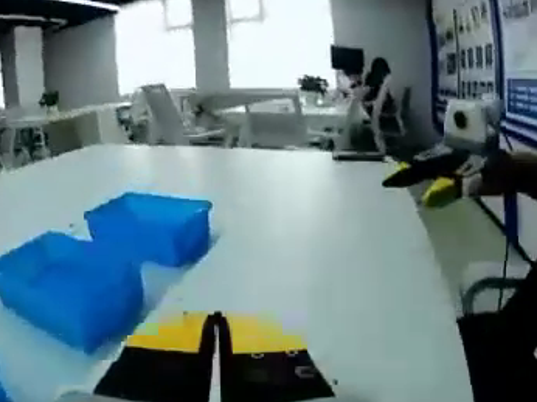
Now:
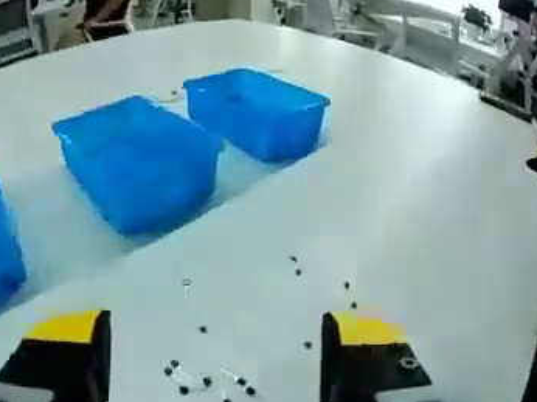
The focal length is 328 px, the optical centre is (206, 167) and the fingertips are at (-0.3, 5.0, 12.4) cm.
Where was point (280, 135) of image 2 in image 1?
[179, 242]
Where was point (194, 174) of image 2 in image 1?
[130, 286]
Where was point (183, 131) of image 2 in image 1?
[104, 254]
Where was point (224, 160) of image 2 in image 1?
[140, 274]
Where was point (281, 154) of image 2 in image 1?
[184, 257]
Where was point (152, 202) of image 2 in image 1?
[105, 316]
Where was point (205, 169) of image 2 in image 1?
[137, 280]
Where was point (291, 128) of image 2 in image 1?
[186, 234]
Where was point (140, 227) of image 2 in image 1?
[100, 342]
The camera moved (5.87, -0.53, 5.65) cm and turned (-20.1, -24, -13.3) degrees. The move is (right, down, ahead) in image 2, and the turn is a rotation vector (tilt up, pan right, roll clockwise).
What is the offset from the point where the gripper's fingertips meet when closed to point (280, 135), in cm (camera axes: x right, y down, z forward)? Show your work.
Match in image 1: (179, 242)
Lens distortion: small
Without the rotation = (179, 242) rotated by (20.1, 24, 13.3) degrees = (317, 134)
Parallax in x = 317 - 280 = 37 px
Pixels from centre = 317 - 206 = 111 px
Depth = (focal length · move right - pixels from centre · move ahead) / parallax = (328 · 5.87 - 111 · 5.65) / 37 = (1925.36 - 627.15) / 37 = 1298.21 / 37 = 35.1 cm
Right of the camera = (x - centre x) · depth / focal length = (280 - 206) · 35.1 / 328 = 7.9 cm
Down from the camera = (y - centre y) · depth / focal length = (135 - 167) · 35.1 / 328 = -3.4 cm
From the fingertips = (right, down, depth) - fingertips = (7.9, -3.4, 35.1) - (-0.3, 5.0, 12.4) = (8.2, -8.4, 22.7) cm
Would closing now pinch that exact spot? no
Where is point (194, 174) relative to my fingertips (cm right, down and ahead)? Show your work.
Match in image 1: (130, 286)
Lens distortion: too large to triangulate
Depth by eye ≈ 29.0 cm
Right of the camera = (x - centre x) · depth / focal length = (194 - 206) · 29.0 / 328 = -1.1 cm
Down from the camera = (y - centre y) · depth / focal length = (174 - 167) · 29.0 / 328 = 0.6 cm
From the fingertips = (right, down, depth) - fingertips = (-1.1, 0.6, 29.0) - (-0.3, 5.0, 12.4) = (-0.8, -4.4, 16.6) cm
Would closing now pinch that exact spot? no
